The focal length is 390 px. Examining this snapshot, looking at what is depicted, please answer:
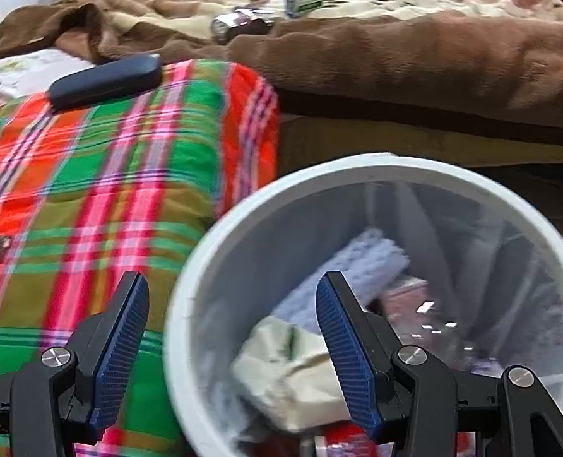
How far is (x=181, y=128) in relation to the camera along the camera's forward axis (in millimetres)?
332

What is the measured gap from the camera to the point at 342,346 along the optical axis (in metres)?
0.099

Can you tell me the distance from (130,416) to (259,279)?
12.9 centimetres

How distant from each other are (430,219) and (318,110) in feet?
1.213

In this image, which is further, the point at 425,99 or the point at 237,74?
the point at 425,99

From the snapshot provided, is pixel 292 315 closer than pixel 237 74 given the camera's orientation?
Yes

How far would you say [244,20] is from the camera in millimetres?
692

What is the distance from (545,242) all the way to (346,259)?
139 mm

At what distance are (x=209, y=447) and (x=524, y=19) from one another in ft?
2.820

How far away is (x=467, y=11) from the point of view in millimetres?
686

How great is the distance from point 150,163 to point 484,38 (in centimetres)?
59.9

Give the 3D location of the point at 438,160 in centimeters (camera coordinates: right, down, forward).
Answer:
(28.7, -11.4, 65.6)

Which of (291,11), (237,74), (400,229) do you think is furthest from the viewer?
(291,11)

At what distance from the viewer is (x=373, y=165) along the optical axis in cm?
26.9

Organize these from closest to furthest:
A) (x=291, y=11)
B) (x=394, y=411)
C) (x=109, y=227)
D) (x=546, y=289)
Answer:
(x=394, y=411)
(x=546, y=289)
(x=109, y=227)
(x=291, y=11)

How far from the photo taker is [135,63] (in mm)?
399

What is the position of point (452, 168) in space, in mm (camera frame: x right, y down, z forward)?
(123, -39, 257)

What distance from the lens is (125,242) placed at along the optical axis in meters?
0.235

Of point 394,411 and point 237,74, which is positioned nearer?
point 394,411

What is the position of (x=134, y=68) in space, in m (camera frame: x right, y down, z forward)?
(-0.165, -0.181, 0.394)

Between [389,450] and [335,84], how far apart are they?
0.523 m

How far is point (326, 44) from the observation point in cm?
56.9

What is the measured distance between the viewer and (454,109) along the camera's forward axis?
1.915ft
